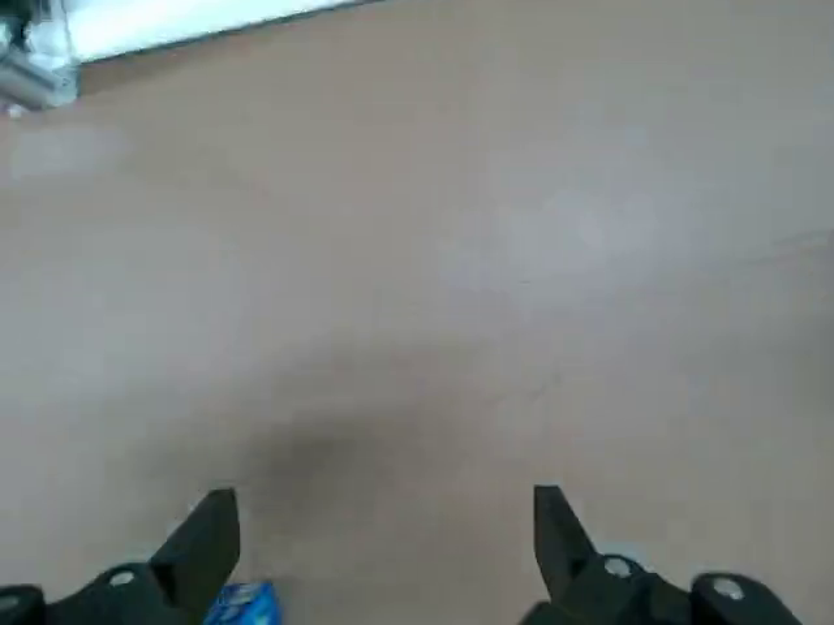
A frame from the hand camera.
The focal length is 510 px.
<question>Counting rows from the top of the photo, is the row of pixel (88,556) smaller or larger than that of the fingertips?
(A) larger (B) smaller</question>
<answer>A</answer>
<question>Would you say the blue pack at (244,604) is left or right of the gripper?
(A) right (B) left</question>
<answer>B</answer>
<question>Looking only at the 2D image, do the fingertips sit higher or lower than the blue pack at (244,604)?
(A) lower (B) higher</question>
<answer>B</answer>
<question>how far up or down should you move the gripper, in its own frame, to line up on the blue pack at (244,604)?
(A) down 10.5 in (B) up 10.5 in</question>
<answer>A</answer>
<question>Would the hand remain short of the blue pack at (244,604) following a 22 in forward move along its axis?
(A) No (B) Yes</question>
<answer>A</answer>
